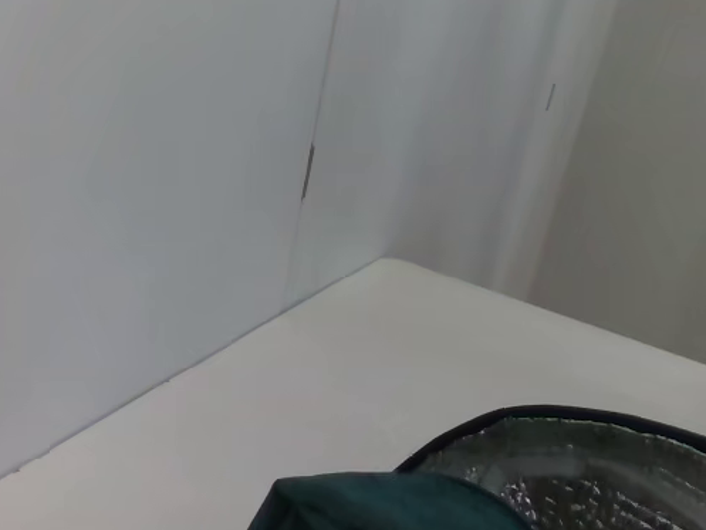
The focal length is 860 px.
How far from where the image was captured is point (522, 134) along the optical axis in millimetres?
1150

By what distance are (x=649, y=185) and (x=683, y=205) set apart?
0.062 metres

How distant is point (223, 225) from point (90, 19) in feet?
0.653

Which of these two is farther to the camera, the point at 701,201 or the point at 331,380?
the point at 701,201

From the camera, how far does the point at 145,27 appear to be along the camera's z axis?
428 mm

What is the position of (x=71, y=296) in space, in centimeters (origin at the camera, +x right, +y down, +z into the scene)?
(-15.1, 1.7, 45.9)

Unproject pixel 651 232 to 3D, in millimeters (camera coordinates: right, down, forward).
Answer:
(499, -55, 1487)

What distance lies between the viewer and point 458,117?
893mm

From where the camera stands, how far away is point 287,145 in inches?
23.63

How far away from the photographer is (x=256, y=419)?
59.0cm

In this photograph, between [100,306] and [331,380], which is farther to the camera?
[331,380]

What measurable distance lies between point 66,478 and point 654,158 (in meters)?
1.205

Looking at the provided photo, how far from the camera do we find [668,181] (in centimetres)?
145.6

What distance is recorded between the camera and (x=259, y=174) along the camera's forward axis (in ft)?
1.910

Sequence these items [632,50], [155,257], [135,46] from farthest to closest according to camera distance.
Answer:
[632,50], [155,257], [135,46]

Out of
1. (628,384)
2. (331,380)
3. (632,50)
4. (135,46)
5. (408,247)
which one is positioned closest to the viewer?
(135,46)

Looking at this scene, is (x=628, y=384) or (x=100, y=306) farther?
(x=628, y=384)

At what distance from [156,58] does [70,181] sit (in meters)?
0.078

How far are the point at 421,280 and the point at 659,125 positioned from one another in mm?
730

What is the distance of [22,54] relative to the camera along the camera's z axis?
1.199 ft

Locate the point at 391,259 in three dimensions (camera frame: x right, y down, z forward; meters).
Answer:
(0.040, -0.006, 0.908)

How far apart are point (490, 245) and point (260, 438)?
719mm

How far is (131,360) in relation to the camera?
0.538 metres
